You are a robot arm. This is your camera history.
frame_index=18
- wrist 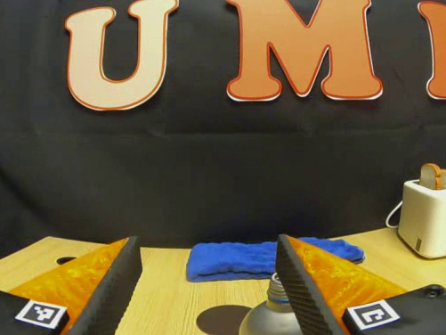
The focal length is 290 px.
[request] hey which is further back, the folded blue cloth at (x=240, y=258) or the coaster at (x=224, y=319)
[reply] folded blue cloth
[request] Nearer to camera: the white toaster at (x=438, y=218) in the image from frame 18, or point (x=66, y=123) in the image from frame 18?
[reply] white toaster at (x=438, y=218) in the image from frame 18
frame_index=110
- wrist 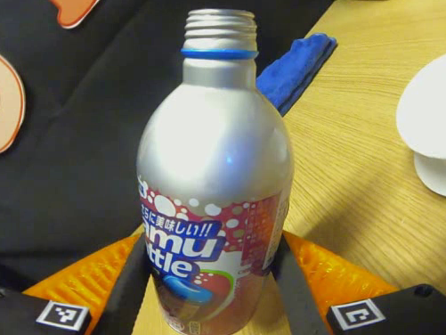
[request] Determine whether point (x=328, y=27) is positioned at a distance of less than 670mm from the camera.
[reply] yep
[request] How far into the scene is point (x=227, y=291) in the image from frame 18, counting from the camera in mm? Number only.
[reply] 456
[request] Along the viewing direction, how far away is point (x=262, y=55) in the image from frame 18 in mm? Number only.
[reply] 548
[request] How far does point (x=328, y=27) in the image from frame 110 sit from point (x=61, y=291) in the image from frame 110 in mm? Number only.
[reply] 575
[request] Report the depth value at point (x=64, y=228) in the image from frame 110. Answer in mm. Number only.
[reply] 570
